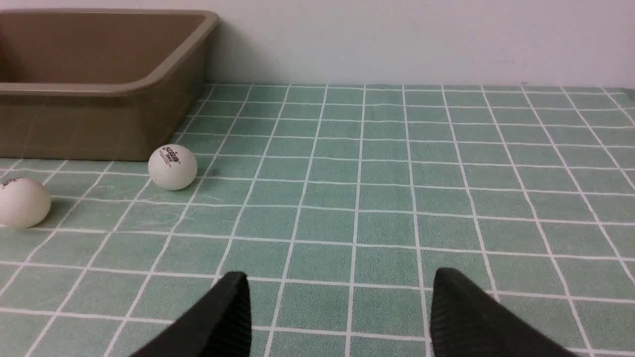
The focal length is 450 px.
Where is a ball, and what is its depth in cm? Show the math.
Location: (172, 166)
Edges: (172, 144), (172, 190)
Size in pixels = 190 − 144 = 46 px
Actual size ≈ 3.9 cm
Depth = focal length × actual size ÷ size in pixels = 450 × 3.9 ÷ 46 = 38.2 cm
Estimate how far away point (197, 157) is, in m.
0.444
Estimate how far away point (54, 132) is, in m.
0.412
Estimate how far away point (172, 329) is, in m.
0.086
